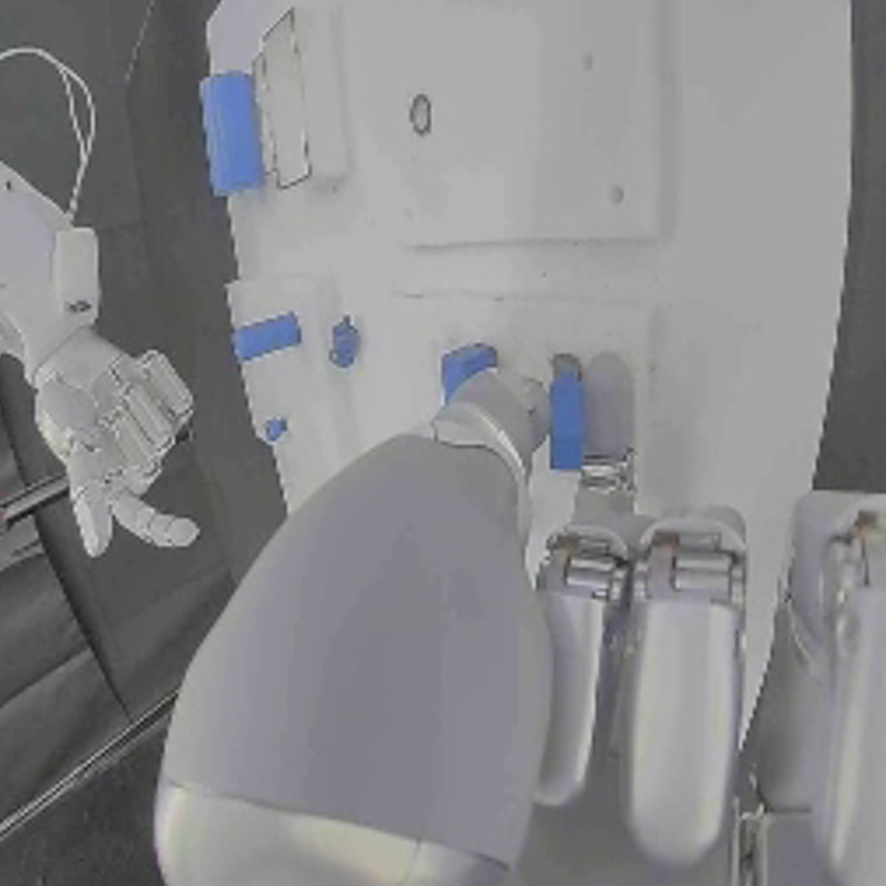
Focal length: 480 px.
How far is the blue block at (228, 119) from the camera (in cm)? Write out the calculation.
Real size: about 6.0 cm
Edge pixels: (223, 74), (238, 189)
Size in pixels = sqrt((238 - 223)^2 + (189 - 74)^2) = 116 px
Depth = focal length * real size / size in pixels = 480 * 6.0 / 116 = 24.8 cm
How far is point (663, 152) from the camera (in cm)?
11.2
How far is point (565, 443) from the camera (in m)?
0.137
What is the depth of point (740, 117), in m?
0.097
